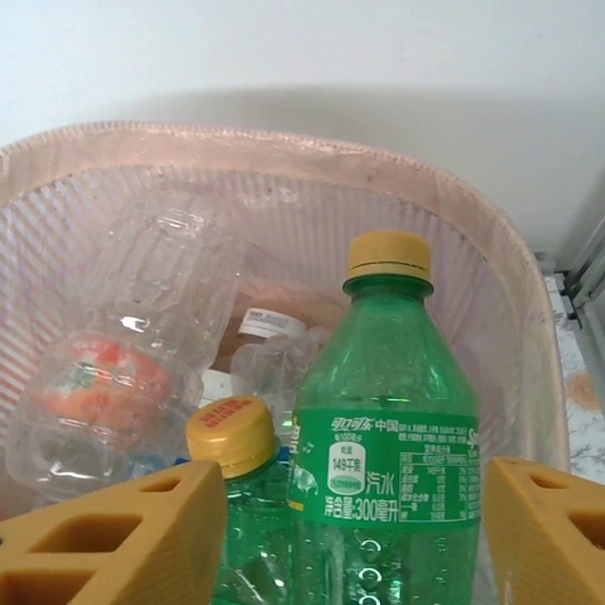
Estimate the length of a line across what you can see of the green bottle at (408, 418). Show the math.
Physical size ≈ 6.0 cm
Edges: (293, 418), (479, 418)
Size in the image = 479 − 293 = 186 px
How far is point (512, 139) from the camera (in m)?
0.431
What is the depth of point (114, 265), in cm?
25.3
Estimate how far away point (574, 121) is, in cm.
41.9
